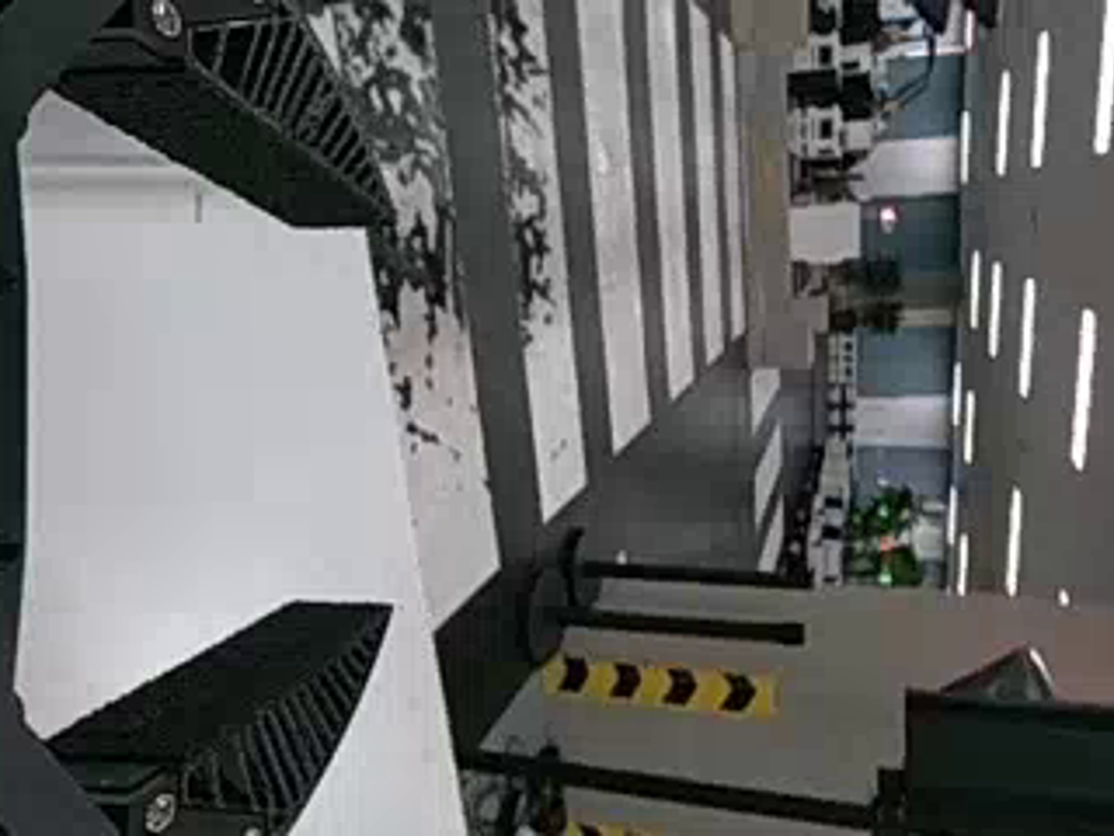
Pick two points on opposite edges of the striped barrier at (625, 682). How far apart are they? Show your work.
Real size ≈ 79.2 cm
Opposite edges: (544, 673), (776, 699)
Size in pixels = sqrt((776 - 544)^2 + (699 - 673)^2) = 233 px
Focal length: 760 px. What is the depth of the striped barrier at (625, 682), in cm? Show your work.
Depth = focal length * real size / size in pixels = 760 * 79.2 / 233 = 258.3 cm
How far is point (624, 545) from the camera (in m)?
3.47
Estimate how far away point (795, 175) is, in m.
8.97
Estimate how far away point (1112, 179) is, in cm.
525.4
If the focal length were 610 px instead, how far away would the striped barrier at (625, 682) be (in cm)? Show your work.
Depth = focal length * real size / size in pixels = 610 * 79.2 / 233 = 207.3 cm
